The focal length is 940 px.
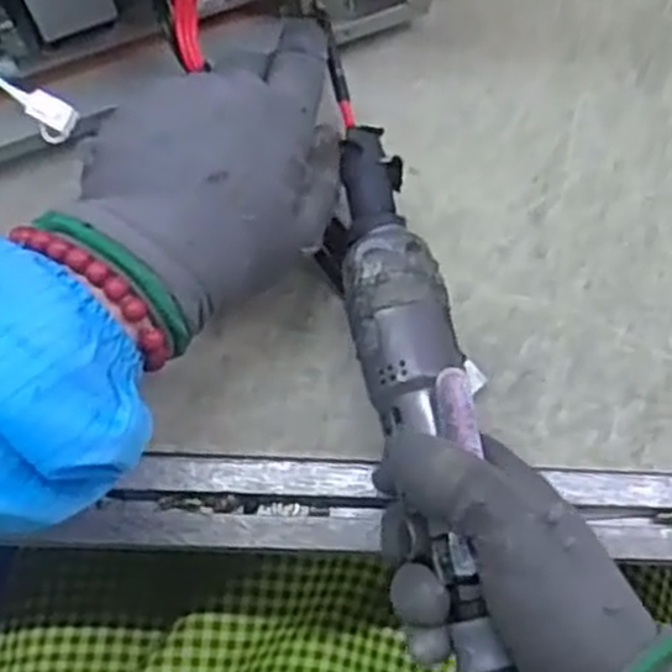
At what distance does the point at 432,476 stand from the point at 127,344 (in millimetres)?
115

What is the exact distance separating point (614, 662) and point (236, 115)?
0.24 meters

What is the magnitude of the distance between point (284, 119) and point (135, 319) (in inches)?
3.98

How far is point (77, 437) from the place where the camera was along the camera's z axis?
0.30 meters

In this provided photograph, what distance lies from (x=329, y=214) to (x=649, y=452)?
183 mm

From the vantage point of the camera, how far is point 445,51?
474 mm

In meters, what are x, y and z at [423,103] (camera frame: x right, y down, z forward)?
(0.043, -0.112, 0.466)

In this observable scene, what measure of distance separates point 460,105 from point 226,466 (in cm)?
20.8

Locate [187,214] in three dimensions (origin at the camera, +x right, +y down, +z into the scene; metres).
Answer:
(-0.052, -0.043, 0.348)

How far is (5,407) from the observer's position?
0.952 feet

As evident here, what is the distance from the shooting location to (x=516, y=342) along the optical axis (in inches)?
17.23

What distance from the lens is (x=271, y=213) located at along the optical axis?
36.2 cm

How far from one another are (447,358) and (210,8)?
19.4 cm

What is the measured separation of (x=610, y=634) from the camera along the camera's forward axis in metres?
0.31

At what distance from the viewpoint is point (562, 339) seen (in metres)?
0.44

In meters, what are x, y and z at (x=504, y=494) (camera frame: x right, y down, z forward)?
(0.060, 0.056, 0.324)

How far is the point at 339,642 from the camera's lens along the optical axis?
0.55 metres

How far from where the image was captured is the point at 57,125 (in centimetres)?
31.7
